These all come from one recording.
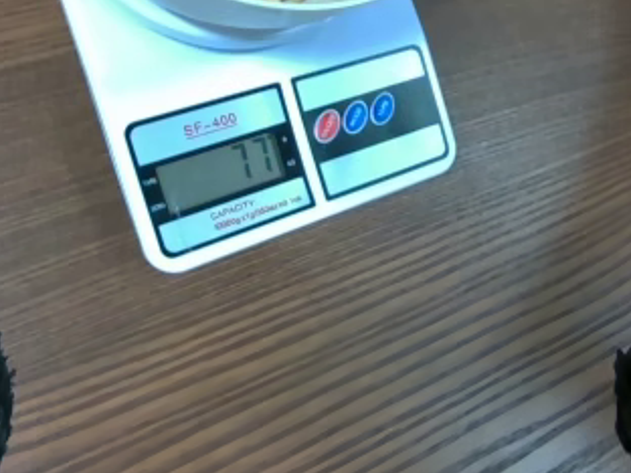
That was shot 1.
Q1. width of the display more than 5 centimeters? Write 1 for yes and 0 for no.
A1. 0

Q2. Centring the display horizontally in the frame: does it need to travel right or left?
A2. right

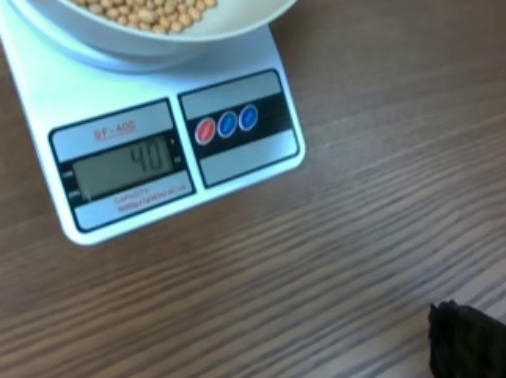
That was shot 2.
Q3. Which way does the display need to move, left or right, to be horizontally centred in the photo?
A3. right

